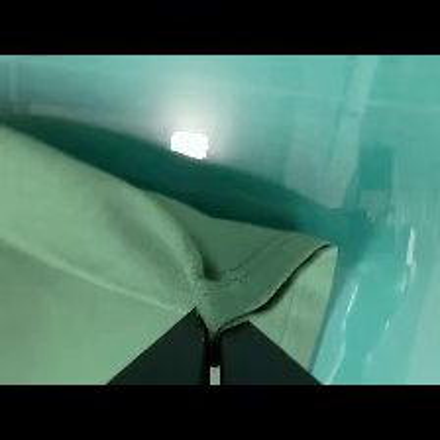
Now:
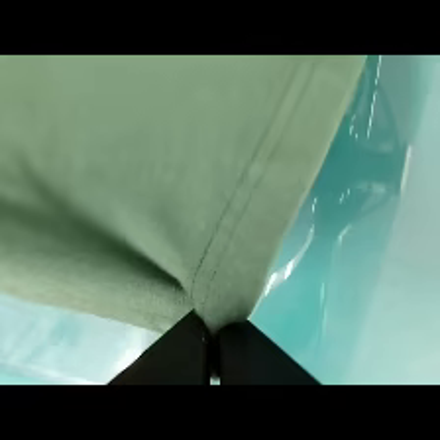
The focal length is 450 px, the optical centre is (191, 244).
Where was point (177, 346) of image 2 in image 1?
on the gripper
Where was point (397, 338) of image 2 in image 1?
out of view
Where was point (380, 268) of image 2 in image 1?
out of view
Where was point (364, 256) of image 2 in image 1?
out of view
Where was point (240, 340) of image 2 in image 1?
on the gripper
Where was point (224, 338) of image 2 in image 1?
on the gripper
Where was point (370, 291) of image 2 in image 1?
out of view
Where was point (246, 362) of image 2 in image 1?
on the gripper
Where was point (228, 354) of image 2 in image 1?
on the gripper
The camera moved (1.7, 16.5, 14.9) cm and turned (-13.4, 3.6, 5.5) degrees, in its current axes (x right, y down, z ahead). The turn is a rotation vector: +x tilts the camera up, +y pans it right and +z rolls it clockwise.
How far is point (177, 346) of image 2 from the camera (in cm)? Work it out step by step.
In image 1: it moves with the camera, so can't triangulate
Estimated depth ≈ 12.5 cm
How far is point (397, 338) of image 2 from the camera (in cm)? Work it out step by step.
In image 1: out of view, so can't triangulate
Estimated depth ≈ 26.5 cm
